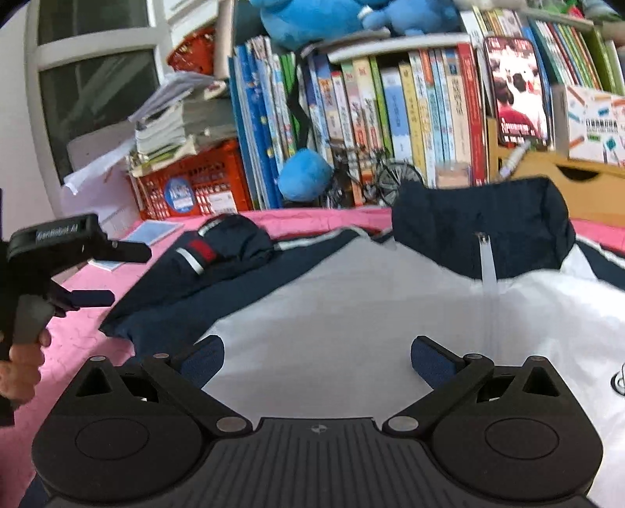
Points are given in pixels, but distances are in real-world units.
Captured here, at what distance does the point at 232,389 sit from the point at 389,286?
5.37 inches

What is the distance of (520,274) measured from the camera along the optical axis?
0.666ft

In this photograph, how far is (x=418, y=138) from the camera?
365mm

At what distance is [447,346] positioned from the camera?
162 mm

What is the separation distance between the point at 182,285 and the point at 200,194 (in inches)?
10.34

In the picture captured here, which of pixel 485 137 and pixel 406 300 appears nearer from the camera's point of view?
pixel 406 300

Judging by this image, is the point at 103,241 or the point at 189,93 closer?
the point at 103,241

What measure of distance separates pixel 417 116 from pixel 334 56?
0.14 m

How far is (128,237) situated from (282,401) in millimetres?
588

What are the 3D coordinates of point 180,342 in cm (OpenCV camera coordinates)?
(-10.8, 5.8, 20.8)

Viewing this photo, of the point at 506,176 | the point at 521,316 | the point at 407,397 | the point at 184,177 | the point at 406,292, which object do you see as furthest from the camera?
the point at 184,177

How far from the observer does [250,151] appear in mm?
419

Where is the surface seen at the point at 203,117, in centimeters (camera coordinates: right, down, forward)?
(-17.9, -23.6, 39.0)

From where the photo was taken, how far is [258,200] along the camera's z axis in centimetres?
45.9

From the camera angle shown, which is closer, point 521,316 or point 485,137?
point 521,316

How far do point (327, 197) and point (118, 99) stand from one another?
2.043 ft

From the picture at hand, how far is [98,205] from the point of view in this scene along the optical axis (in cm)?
51.3

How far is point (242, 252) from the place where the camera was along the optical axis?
0.32 meters

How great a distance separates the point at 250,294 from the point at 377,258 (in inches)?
4.45

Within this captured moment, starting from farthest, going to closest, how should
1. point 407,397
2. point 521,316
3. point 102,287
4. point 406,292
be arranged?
point 102,287 > point 406,292 > point 521,316 > point 407,397

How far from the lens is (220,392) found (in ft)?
0.54

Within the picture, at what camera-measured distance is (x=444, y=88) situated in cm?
30.3

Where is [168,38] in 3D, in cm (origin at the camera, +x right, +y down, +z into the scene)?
(-42.3, -65.0, 55.7)
